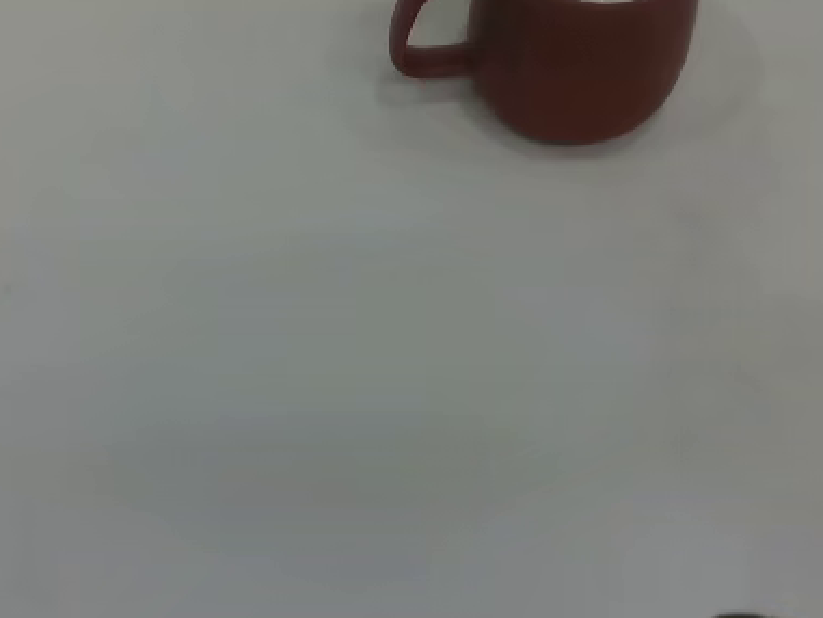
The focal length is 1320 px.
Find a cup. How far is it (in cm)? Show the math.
Location: (584, 14)
Endpoints: (396, 8), (696, 8)
Apparent size = 696 - 396 = 300 px
True size ≈ 12.0 cm
Depth = focal length · true size / apparent size = 1320 · 12.0 / 300 = 52.8 cm
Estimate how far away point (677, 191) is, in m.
0.570
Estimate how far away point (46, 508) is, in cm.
51.0
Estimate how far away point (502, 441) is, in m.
0.519
